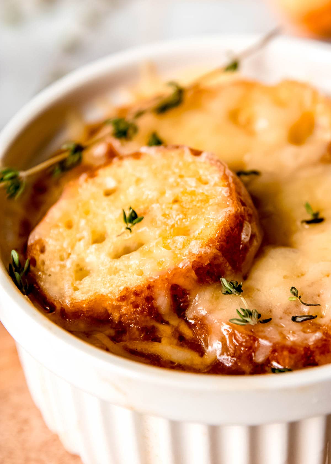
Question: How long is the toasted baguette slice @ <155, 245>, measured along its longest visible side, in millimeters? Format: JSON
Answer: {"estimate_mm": 58}

